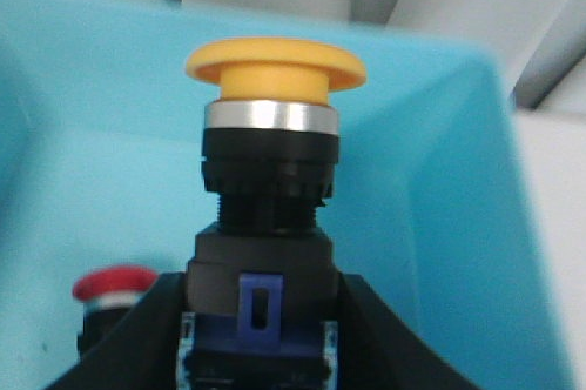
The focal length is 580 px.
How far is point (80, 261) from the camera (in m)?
0.286
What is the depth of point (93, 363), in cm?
8.0
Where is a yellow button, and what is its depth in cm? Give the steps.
Position in the image: (253, 67)
Opposite edges: (187, 64), (365, 75)
Span in the image = √((365 − 187)² + (75 − 64)²) = 178 px
Actual span ≈ 3.7 cm
Depth = focal length × actual span / span in the image = 580 × 3.7 / 178 = 12.1 cm
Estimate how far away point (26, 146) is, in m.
0.314
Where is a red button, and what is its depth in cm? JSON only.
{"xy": [125, 277], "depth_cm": 24.8}
